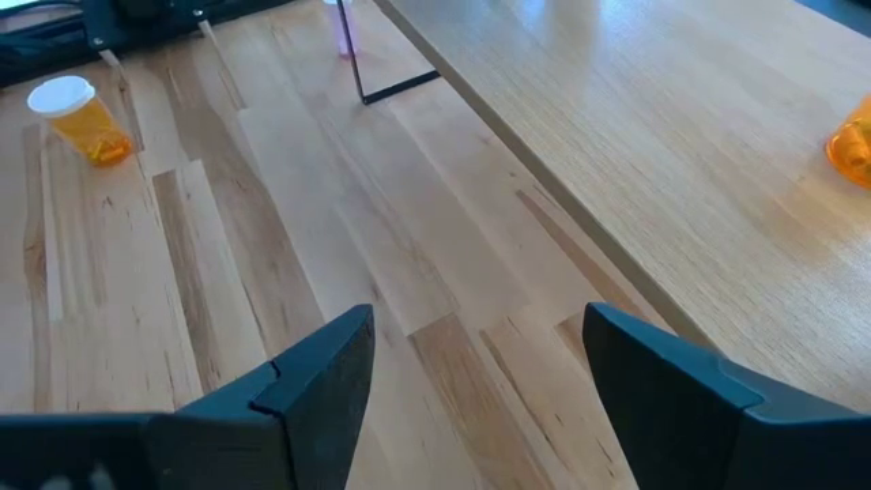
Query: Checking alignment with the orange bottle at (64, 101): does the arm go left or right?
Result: left
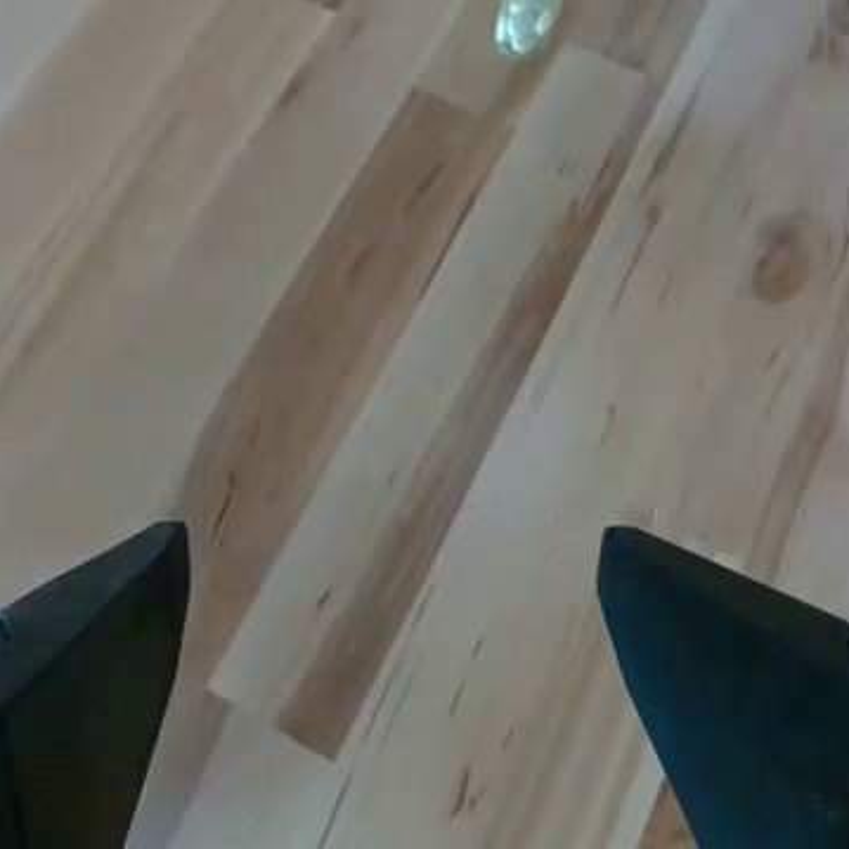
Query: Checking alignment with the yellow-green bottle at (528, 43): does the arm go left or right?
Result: right
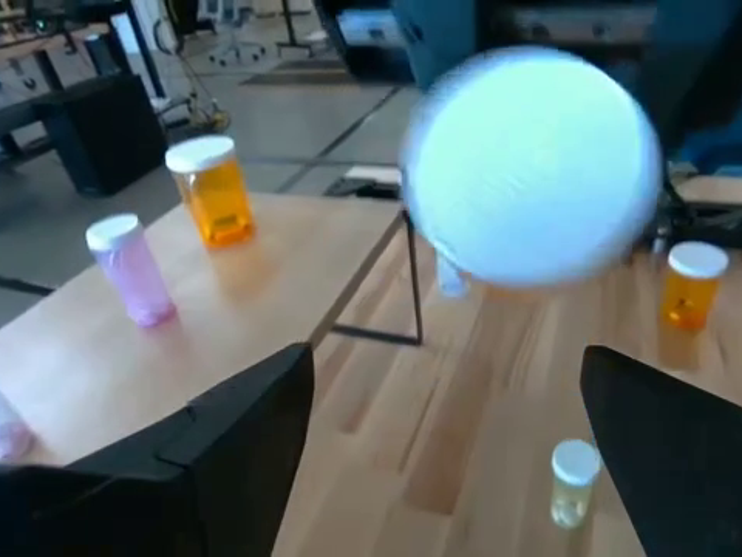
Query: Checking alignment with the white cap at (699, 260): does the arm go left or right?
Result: right
